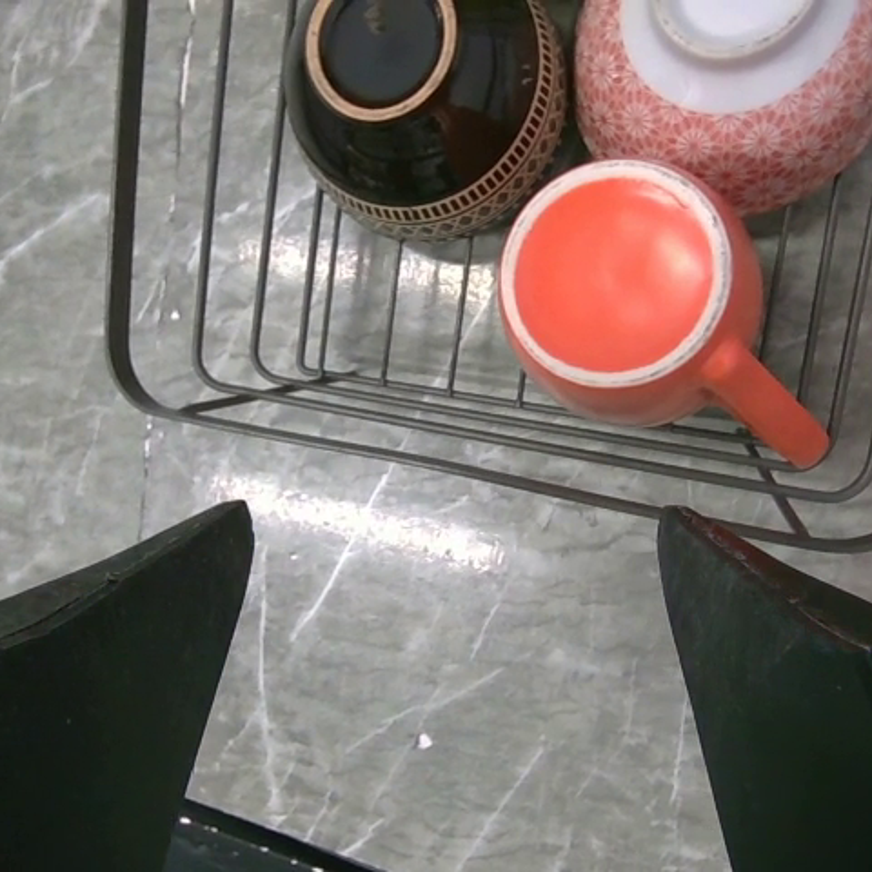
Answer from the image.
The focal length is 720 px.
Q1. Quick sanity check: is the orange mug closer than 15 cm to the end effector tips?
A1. Yes.

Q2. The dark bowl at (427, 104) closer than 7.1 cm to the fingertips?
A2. No.

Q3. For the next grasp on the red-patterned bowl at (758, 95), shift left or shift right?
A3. Right.

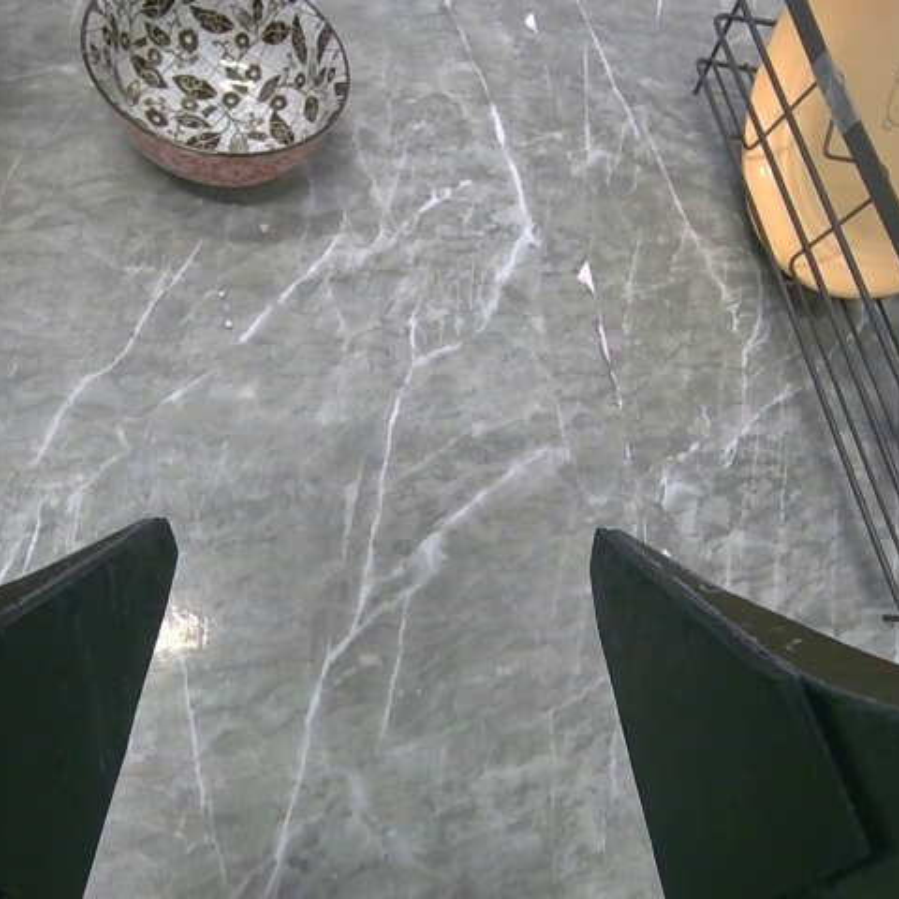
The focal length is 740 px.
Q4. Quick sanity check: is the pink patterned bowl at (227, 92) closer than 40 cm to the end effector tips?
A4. Yes.

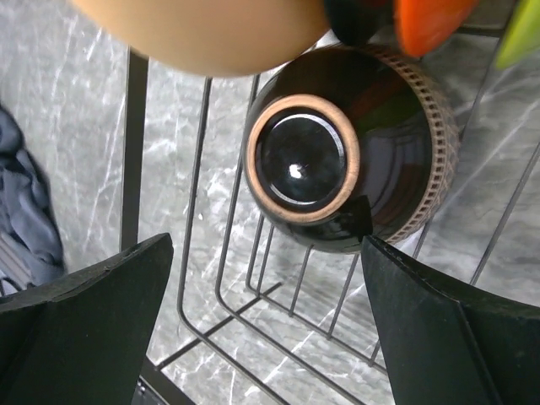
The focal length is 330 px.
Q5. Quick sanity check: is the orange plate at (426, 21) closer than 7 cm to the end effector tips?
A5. No.

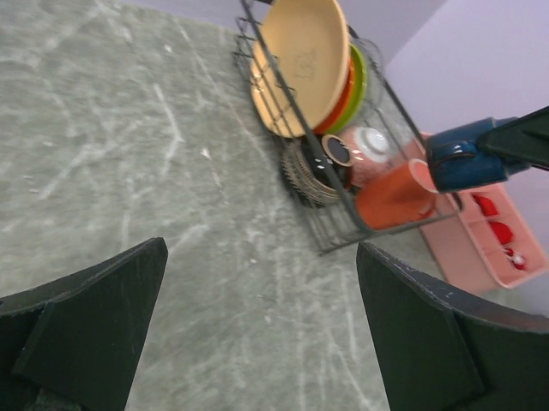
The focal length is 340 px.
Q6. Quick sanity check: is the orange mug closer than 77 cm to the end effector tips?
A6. Yes.

